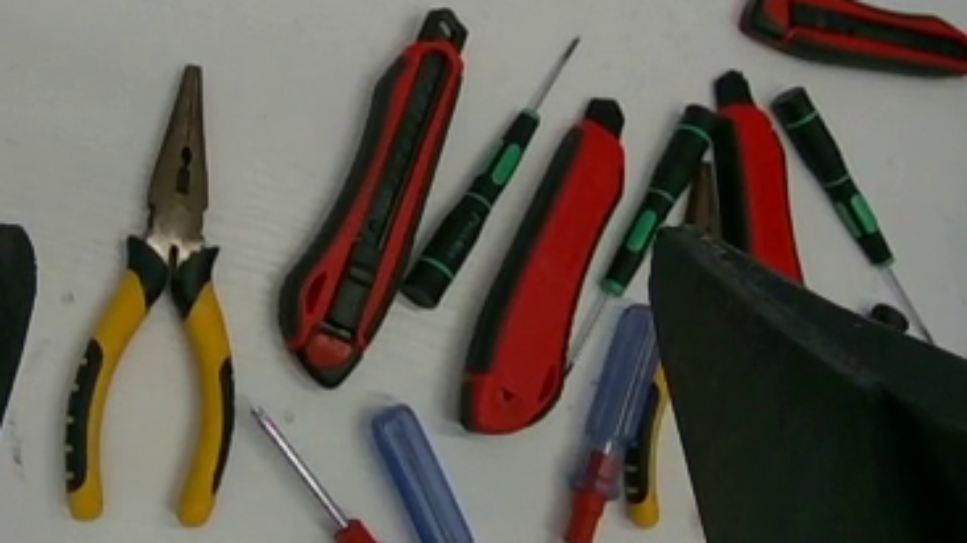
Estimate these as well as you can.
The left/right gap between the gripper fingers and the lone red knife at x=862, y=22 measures twenty-five centimetres to the right.
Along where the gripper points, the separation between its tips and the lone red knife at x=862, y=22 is twenty-eight centimetres.
